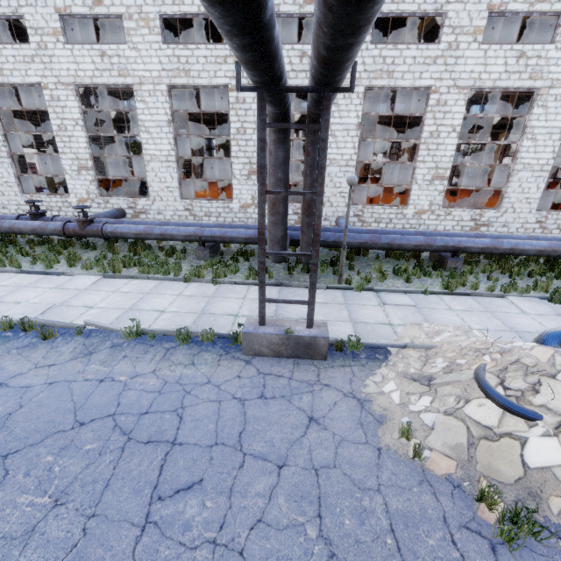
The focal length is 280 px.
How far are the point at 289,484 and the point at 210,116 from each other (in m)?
32.5

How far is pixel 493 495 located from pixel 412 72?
14.8 metres

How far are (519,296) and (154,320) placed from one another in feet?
35.3

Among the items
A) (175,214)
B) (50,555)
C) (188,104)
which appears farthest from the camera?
(188,104)

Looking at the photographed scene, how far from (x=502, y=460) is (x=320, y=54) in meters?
5.53

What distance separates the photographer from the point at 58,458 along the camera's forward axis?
12.5ft

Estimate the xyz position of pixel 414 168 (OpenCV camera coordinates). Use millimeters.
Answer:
(6512, -5444, 13664)

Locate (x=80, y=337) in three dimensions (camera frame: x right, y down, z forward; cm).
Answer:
(-454, 130, 636)

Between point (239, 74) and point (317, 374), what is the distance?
5230mm

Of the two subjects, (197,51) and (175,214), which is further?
(175,214)

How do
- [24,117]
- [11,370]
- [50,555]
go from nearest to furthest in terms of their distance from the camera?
[50,555] < [11,370] < [24,117]

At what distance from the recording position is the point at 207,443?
13.3ft

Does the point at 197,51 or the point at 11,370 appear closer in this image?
the point at 11,370

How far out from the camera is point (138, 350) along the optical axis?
19.7 feet

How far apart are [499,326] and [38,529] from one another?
9.41m

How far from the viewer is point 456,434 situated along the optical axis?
4082 millimetres

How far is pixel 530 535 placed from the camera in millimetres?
2885

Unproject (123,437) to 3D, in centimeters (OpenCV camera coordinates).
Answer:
(-231, 231, 411)

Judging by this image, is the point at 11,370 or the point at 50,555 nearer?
the point at 50,555

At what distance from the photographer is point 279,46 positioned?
11.0 feet

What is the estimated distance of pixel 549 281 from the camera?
9.20m

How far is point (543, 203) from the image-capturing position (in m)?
26.3

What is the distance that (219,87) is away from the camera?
42.5 feet
